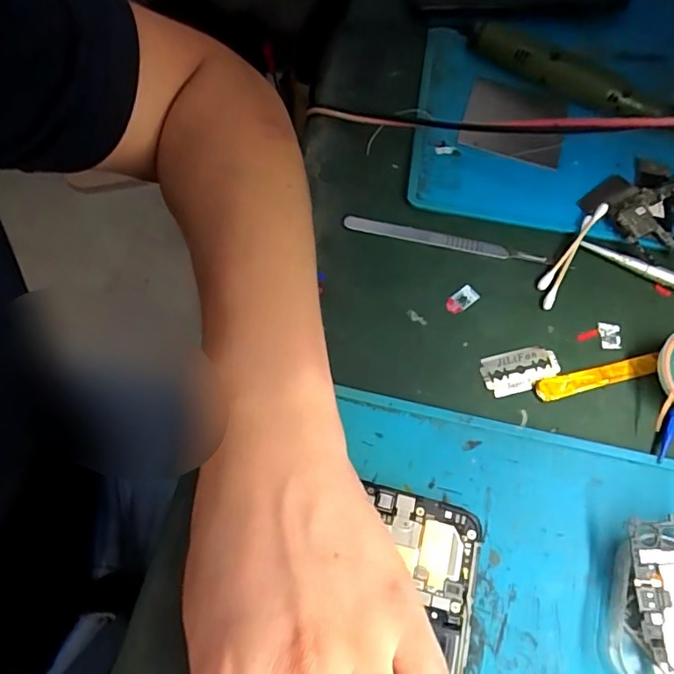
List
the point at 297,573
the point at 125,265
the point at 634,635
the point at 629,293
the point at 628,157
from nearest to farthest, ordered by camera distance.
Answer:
1. the point at 297,573
2. the point at 634,635
3. the point at 629,293
4. the point at 628,157
5. the point at 125,265

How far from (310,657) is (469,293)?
19.9 centimetres

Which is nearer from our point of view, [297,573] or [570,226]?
[297,573]

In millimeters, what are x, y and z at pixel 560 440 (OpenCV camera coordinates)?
(111, 51, 257)

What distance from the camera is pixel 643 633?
21.1 centimetres

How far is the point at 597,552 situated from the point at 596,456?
0.146ft

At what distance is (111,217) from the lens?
3.778 ft

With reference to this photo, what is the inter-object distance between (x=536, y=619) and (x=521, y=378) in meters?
0.11

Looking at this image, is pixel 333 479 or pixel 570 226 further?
pixel 570 226

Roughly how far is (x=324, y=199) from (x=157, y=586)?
0.22m

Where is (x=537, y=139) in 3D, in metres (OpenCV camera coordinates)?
(0.112, -0.110, 0.289)

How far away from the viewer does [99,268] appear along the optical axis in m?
1.14

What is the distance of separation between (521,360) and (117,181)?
110.9 centimetres

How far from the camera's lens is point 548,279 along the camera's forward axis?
0.29 m

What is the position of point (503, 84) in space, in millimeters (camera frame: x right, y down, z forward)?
(116, -175, 359)

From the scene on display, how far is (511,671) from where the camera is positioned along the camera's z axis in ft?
0.70

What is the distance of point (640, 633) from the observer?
0.714ft

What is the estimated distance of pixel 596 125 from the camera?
10.13 inches

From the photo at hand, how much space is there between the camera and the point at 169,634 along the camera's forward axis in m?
0.21

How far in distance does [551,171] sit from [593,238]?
5.4 centimetres

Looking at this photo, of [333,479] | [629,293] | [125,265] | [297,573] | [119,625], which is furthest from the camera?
[125,265]

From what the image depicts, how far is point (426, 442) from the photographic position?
25.4 centimetres

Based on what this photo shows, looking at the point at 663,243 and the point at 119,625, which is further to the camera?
the point at 119,625
